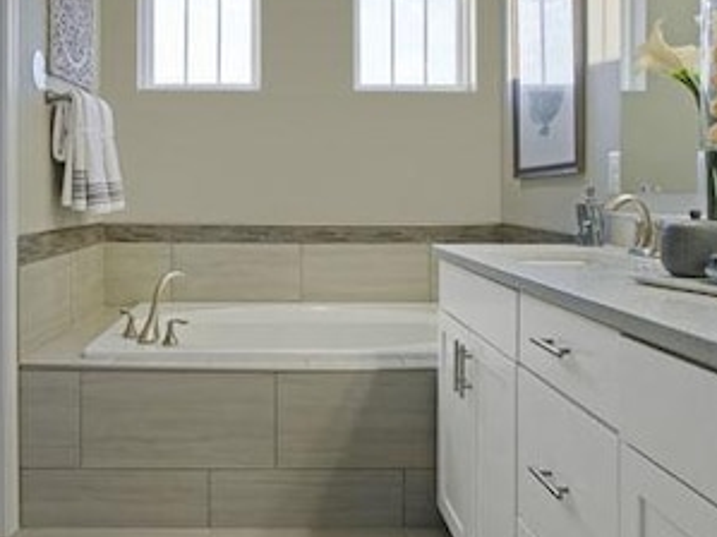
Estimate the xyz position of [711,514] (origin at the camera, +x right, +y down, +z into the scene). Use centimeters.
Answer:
(39, 27, 104)

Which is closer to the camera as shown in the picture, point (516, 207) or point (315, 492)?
point (315, 492)

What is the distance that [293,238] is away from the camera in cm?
405

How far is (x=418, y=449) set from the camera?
9.30 ft

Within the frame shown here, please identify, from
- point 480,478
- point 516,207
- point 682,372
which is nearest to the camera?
point 682,372

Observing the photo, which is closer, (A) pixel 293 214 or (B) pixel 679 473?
(B) pixel 679 473

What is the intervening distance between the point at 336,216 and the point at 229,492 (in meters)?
1.63

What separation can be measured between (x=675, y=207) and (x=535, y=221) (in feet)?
3.98

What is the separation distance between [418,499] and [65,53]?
2040mm

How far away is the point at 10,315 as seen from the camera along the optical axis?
264 centimetres

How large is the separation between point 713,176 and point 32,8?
2187 mm

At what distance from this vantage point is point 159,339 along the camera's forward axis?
3.30 m

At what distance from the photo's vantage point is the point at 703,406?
106 cm

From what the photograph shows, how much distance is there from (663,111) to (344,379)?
3.98 ft

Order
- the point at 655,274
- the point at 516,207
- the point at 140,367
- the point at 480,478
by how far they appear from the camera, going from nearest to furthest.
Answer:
1. the point at 655,274
2. the point at 480,478
3. the point at 140,367
4. the point at 516,207

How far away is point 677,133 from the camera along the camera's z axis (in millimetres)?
2416

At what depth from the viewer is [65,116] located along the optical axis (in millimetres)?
3122

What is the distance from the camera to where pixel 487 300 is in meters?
2.10

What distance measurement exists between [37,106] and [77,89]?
29 centimetres

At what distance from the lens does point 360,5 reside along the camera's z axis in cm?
411

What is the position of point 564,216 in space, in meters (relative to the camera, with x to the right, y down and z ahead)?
(0.74, -0.19, 3.32)

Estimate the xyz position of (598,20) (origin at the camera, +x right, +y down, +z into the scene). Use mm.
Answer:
(754, -790, 2868)

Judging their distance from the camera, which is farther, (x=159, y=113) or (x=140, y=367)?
(x=159, y=113)
